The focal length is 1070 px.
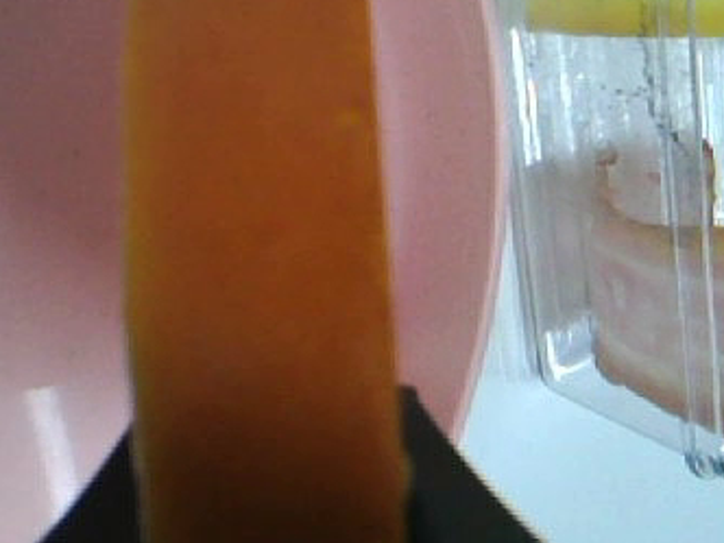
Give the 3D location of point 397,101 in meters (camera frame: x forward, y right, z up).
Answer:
(0.200, 0.007, 0.032)

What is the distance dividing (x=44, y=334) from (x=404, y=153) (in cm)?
7.4

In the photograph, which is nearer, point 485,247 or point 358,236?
point 358,236

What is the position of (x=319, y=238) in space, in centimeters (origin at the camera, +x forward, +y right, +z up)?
(6.9, -0.3, 0.2)

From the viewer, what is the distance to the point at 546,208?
248 mm

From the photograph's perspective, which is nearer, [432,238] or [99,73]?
[99,73]

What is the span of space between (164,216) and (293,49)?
0.045 ft

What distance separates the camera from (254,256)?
0.069 metres

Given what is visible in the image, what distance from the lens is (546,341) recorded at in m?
0.264

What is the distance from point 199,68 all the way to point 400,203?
0.457 feet

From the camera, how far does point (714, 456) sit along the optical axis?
0.231 m

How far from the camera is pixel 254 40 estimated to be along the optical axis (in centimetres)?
6.9

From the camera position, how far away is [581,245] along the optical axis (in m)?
0.244

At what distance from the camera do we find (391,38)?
0.195 m

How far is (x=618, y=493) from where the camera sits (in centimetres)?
30.7

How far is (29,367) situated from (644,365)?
13.1 cm

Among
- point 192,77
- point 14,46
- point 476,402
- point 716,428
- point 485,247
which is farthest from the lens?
point 476,402

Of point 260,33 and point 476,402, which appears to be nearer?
point 260,33

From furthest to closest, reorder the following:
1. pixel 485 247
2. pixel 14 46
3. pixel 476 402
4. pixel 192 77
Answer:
pixel 476 402, pixel 485 247, pixel 14 46, pixel 192 77

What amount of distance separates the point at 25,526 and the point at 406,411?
9.5 centimetres

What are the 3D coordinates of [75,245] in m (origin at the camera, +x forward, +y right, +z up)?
(0.175, -0.047, 0.004)

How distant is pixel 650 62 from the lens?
0.680ft
